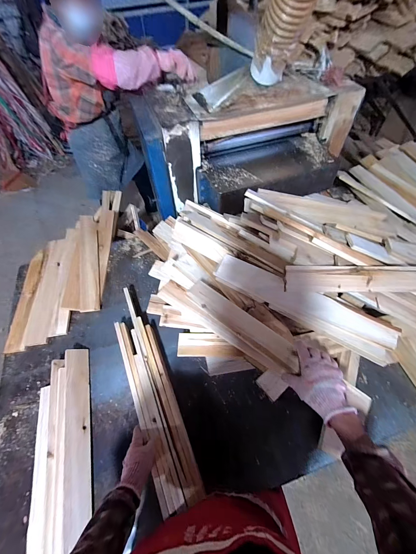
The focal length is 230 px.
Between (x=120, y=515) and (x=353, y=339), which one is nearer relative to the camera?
(x=120, y=515)

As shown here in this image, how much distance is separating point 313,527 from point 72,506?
101.1cm

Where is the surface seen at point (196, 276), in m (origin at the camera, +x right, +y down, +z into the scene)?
(-0.037, -0.002, 0.749)

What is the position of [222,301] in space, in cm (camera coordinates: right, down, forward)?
(4.1, 6.8, 66.2)

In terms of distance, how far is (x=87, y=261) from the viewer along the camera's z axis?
0.954 meters

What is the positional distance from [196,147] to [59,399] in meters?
0.928

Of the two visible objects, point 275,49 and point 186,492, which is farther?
point 275,49

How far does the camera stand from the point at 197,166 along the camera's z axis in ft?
2.989

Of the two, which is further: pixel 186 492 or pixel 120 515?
pixel 186 492

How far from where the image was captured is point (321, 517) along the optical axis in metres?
0.995

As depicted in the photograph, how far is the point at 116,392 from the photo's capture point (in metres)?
0.725

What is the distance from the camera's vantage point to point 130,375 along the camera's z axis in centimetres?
69.1

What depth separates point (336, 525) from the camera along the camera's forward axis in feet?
3.165

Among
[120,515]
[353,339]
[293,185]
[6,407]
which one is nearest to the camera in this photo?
[120,515]

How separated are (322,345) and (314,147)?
0.817 metres

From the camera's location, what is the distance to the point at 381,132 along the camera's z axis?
2.150 m

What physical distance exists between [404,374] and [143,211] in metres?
1.954

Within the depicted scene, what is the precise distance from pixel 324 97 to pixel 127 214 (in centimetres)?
109.9

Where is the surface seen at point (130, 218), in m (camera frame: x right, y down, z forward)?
(-0.468, -0.353, 1.411)

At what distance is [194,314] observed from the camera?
28.07 inches

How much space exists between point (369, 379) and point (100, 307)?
0.933 metres

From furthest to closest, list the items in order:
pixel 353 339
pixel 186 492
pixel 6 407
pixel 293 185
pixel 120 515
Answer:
pixel 293 185 > pixel 6 407 > pixel 353 339 > pixel 186 492 > pixel 120 515

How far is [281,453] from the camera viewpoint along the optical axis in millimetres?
634
